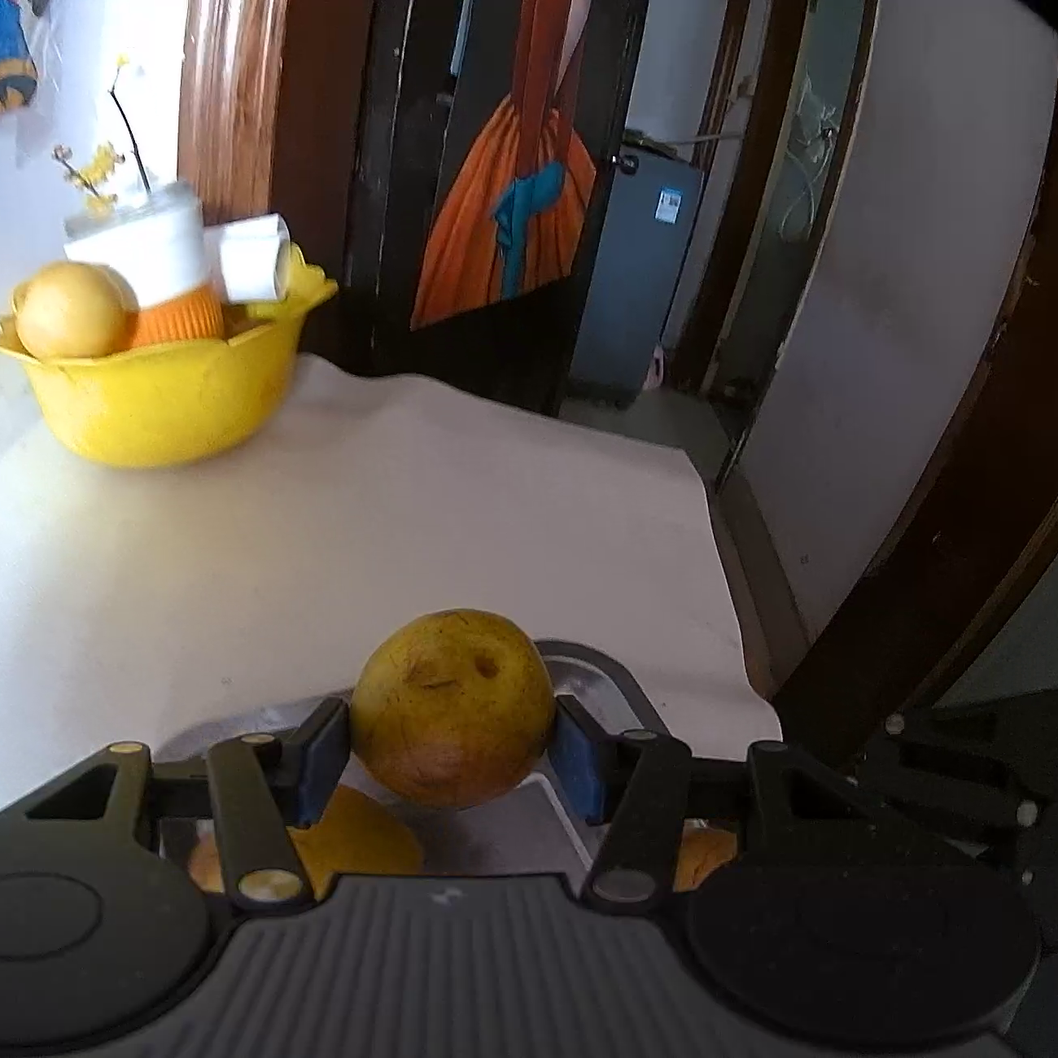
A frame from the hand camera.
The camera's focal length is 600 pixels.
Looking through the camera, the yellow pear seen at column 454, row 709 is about 133 mm away.
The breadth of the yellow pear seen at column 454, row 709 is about 51 mm.
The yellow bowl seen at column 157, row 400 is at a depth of 272 mm.
